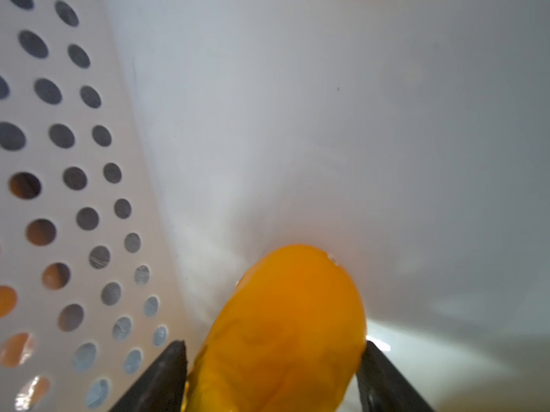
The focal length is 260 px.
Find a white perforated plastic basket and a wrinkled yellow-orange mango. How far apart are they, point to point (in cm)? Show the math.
White perforated plastic basket: at (10, 82), depth: about 7.9 cm
Wrinkled yellow-orange mango: at (275, 365), depth: about 7.3 cm
Gap in the image plane: about 11.1 cm
Depth gap = 7.9 - 7.3 = 0.6 cm
Distance = sqrt(gap in the image plane^2 + depth gap^2) = sqrt(11.1^2 + 0.6^2) = 11.1 cm
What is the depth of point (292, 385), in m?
0.07
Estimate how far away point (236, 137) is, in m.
0.10
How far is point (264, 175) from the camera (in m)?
0.10
